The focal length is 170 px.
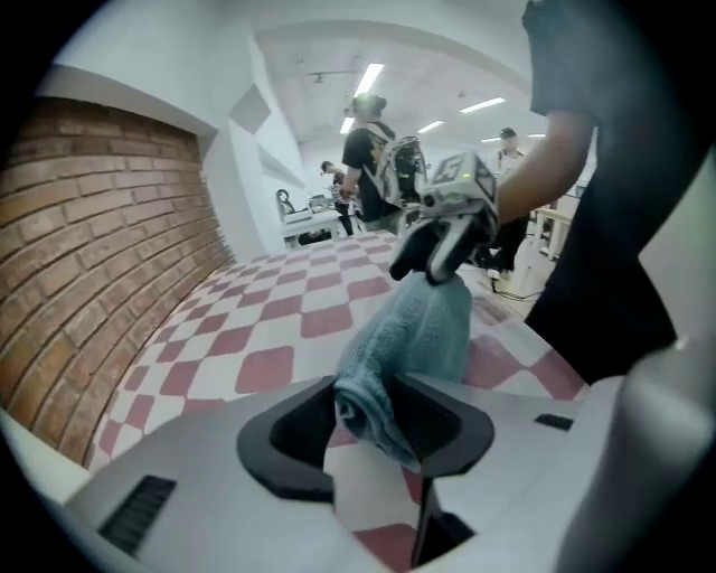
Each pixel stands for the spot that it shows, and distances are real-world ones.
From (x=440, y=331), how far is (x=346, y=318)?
0.533 feet

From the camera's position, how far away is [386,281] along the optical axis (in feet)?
1.121

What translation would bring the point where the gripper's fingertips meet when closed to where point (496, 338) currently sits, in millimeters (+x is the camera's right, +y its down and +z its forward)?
(170, 11, 73)

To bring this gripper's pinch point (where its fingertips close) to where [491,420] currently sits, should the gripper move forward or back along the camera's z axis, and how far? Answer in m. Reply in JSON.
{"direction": "back", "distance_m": 0.066}

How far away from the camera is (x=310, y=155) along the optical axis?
3751 mm

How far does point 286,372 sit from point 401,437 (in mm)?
155

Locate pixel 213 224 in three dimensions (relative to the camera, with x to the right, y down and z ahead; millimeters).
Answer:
(-748, -331, 658)

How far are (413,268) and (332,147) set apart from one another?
5.257 metres

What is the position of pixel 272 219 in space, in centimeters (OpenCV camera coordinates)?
(-61.9, -48.7, 104.7)

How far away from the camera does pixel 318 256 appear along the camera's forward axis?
52.9cm

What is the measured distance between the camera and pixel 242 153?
2.132ft

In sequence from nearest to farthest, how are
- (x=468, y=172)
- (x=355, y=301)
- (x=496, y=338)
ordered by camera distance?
(x=468, y=172) → (x=496, y=338) → (x=355, y=301)

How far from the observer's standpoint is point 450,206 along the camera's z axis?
7.62 inches

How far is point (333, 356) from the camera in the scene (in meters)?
0.205

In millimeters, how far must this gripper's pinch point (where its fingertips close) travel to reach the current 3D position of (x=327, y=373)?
100

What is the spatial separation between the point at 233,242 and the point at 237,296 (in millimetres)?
629

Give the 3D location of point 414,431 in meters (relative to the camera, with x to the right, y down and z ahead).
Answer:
(0.032, 0.085, 0.081)

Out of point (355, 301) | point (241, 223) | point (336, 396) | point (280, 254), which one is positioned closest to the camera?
point (336, 396)

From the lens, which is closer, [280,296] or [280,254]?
[280,296]

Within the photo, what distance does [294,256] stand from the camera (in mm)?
570

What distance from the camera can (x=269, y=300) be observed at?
341 millimetres

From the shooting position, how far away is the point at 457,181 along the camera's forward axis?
0.553 feet

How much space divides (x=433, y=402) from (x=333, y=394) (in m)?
0.061

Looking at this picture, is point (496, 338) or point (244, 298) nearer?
point (496, 338)

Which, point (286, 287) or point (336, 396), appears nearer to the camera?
point (336, 396)

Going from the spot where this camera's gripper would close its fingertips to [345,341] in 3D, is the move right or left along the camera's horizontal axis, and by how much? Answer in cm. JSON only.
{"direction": "left", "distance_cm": 3.0}

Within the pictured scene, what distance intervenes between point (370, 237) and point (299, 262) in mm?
286
